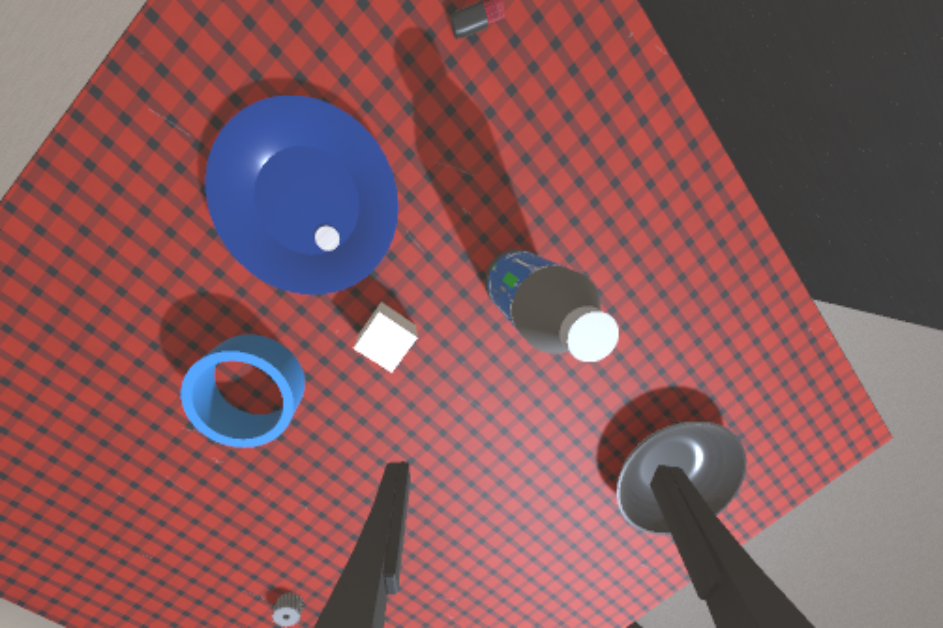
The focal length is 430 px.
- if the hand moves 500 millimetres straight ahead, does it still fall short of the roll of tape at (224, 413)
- no
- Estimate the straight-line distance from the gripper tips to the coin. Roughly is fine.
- 325 millimetres
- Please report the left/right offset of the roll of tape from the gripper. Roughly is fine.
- 242 millimetres to the left
